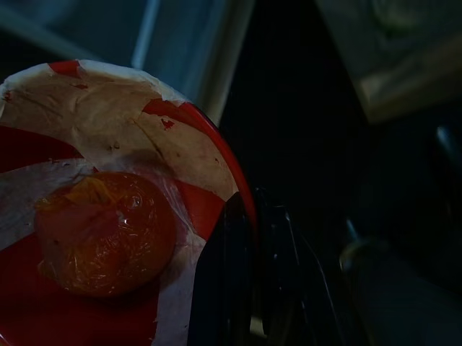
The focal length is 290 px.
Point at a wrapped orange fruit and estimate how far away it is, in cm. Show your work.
Location: (105, 231)
Edge pixels: (41, 247), (175, 221)
Apparent size = √((175 - 41)² + (247 - 221)²) = 136 px
Physical size ≈ 5.9 cm
Distance from the camera = focal length · physical size / apparent size = 290 · 5.9 / 136 = 12.6 cm
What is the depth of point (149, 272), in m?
0.13
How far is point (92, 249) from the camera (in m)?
0.12
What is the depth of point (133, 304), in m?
0.14
